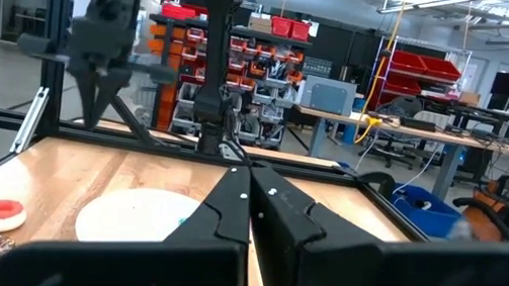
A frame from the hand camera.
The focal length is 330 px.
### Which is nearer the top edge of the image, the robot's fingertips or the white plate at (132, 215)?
The robot's fingertips are nearer the top of the image than the white plate at (132, 215).

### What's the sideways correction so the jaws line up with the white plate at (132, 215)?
About 12.7 cm to the left, I think.

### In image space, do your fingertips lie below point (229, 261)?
No.

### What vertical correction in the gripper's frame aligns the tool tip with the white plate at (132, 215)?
It's 22.5 cm down.

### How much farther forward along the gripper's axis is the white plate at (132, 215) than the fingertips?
Approximately 27.2 cm.

